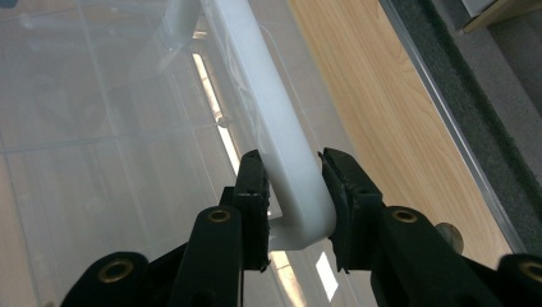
1. How much distance separates the camera from the handle seen at <269, 108> in m?
It's 0.095 metres away.
2. Using depth, how far is the spot at <279, 275> from the handle seen at <269, 108> in m?
Roughly 0.276 metres in a straight line.
3. Is it the spot at <307, 85> or the spot at <279, 275> that's closer to the camera?
That would be the spot at <279, 275>.
